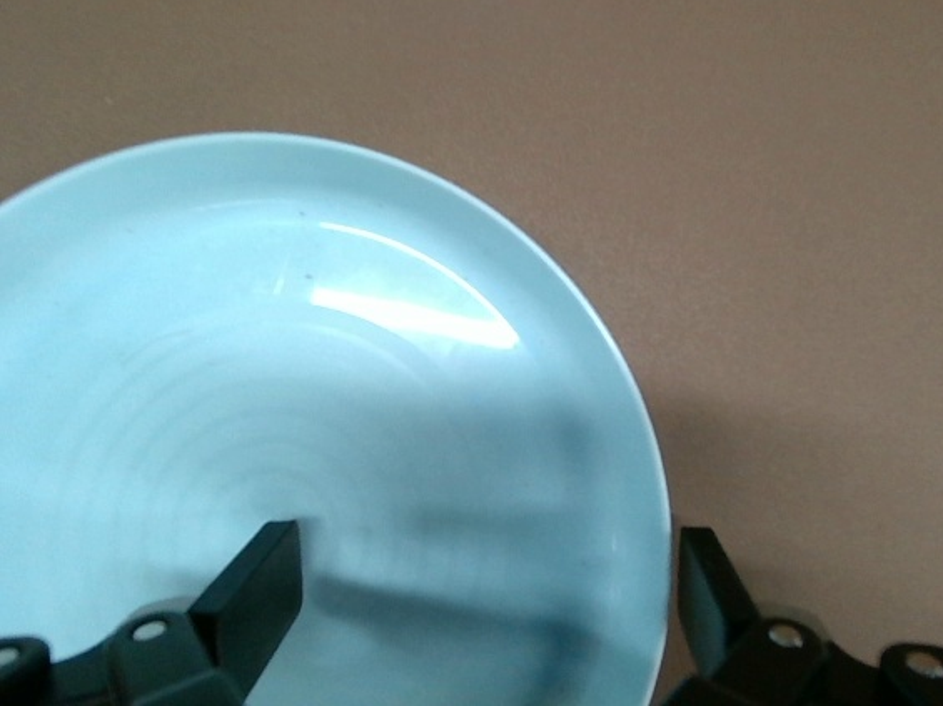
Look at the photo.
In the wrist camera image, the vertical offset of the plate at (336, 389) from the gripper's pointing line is 0.040 metres up.
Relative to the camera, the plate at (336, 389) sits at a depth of 0.157 metres.
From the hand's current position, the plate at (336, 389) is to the left.
